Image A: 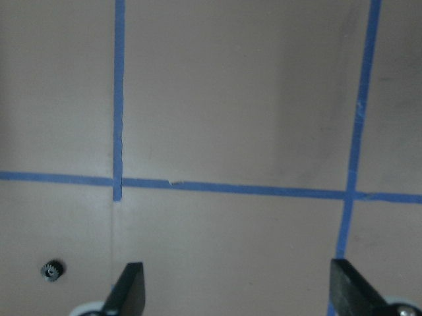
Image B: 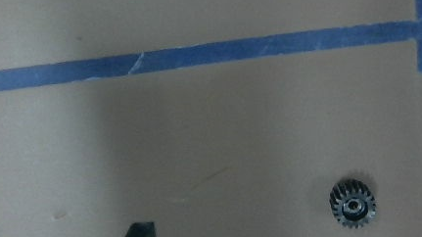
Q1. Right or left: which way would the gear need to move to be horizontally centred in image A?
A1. right

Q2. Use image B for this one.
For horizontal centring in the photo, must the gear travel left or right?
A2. left

